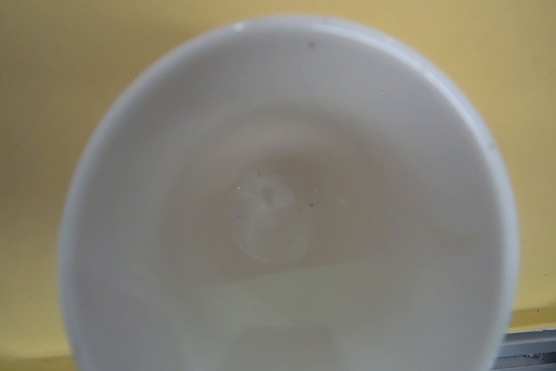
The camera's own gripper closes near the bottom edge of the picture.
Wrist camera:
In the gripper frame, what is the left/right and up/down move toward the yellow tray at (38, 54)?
It's 12.2 centimetres left and 9.5 centimetres up in the gripper's frame.
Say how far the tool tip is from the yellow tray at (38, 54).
That's about 17.6 centimetres.
